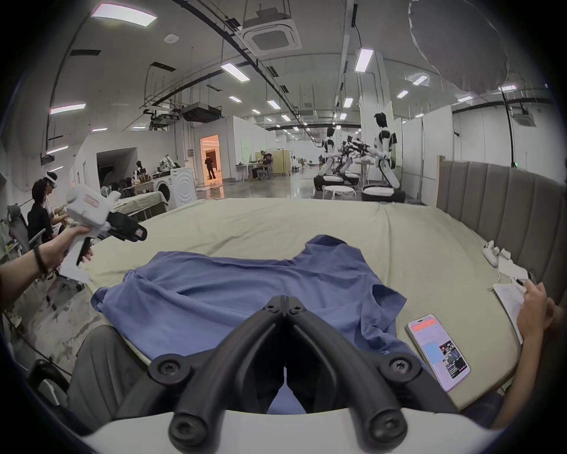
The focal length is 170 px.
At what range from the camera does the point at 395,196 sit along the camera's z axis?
2145 millimetres

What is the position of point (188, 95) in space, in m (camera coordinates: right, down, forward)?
(-4.469, -6.219, 5.493)

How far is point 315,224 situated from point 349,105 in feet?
26.30

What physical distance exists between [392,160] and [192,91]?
878.6 cm

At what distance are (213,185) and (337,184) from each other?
555.7cm

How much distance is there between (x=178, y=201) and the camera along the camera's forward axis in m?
2.50

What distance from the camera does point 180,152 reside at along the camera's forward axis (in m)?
6.46

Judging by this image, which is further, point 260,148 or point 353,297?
point 260,148

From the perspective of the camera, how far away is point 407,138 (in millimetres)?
2824

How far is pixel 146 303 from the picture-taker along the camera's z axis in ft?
0.79

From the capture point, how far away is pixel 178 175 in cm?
244.7

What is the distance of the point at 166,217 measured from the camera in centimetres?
92.4

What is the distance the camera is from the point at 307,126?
7226mm

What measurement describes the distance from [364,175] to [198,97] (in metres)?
8.17

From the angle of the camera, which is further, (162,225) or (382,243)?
(162,225)

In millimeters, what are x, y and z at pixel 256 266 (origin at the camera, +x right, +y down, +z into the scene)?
(-65, 96, 401)

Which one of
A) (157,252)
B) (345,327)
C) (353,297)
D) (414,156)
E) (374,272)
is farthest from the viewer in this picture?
(414,156)

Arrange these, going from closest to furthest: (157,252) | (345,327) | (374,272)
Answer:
(345,327), (374,272), (157,252)

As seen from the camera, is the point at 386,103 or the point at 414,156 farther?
the point at 386,103

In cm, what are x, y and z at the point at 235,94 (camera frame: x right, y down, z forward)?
(-246.2, -686.9, 671.1)

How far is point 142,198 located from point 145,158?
234.85 inches

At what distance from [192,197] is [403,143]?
15.949 ft

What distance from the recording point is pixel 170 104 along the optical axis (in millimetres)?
4868
